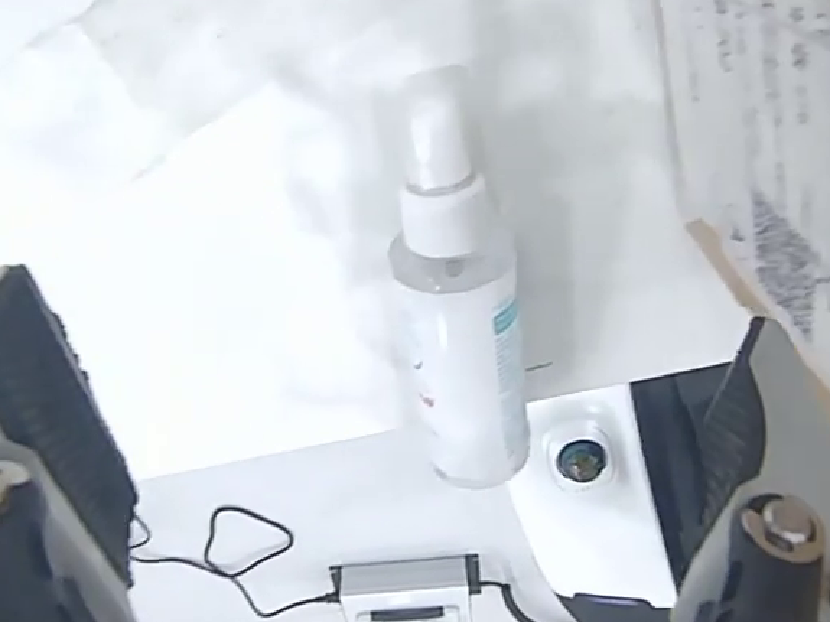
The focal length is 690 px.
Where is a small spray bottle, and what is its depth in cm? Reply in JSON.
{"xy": [458, 332], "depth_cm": 21.0}
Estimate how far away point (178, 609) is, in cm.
134.6
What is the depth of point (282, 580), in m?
1.320
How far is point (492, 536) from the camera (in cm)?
126.7
